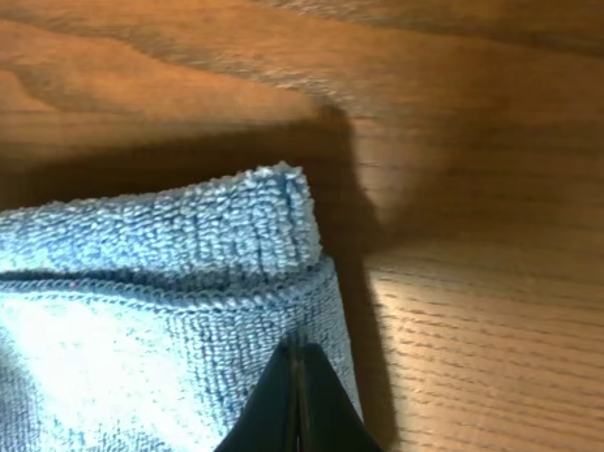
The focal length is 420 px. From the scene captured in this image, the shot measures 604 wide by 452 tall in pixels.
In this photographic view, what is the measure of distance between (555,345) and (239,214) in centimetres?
8.3

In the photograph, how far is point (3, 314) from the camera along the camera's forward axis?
12.1 cm

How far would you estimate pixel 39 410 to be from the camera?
14.0 cm

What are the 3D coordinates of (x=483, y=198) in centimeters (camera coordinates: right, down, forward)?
(4.1, -0.6, 9.8)

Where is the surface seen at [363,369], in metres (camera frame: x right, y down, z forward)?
(0.018, 0.042, 0.123)

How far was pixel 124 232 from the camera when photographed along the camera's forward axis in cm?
10.3

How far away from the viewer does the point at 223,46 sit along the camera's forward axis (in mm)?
103

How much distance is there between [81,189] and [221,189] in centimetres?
6.2

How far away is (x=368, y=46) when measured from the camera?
0.307 ft

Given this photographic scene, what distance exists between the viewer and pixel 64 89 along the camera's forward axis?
0.398 feet

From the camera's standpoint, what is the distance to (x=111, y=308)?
0.357ft

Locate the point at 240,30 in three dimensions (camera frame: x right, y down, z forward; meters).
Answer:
(-0.015, -0.047, 0.101)

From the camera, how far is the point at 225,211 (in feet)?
0.32

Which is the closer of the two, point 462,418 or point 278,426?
point 278,426

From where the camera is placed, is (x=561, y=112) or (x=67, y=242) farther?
(x=67, y=242)

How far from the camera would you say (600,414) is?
107 mm

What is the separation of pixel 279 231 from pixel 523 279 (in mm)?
59

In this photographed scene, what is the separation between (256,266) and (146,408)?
0.06 meters

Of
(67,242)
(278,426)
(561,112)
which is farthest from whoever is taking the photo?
(67,242)

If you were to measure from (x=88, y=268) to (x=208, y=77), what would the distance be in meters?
0.06

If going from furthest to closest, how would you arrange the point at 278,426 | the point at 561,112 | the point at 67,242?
the point at 67,242, the point at 561,112, the point at 278,426

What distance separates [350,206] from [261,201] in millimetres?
25

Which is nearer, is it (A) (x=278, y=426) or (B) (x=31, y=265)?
(A) (x=278, y=426)
